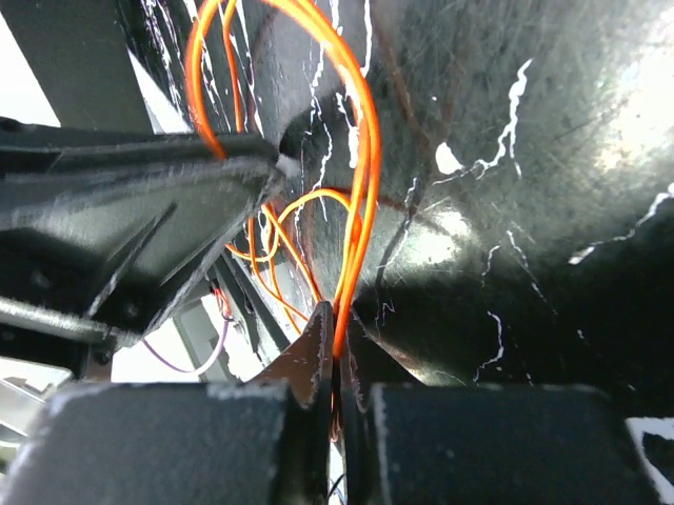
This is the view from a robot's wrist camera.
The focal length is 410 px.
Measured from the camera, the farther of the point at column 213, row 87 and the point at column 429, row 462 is the point at column 213, row 87.
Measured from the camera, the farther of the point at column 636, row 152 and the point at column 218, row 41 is the point at column 218, row 41.
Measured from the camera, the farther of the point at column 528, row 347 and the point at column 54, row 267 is the point at column 54, row 267.
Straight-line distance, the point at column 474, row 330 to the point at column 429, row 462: 6.0 cm.
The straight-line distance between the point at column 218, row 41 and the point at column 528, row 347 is 15.4 cm.
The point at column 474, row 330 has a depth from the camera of 8.9 cm.
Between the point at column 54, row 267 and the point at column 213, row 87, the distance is 10.7 cm.
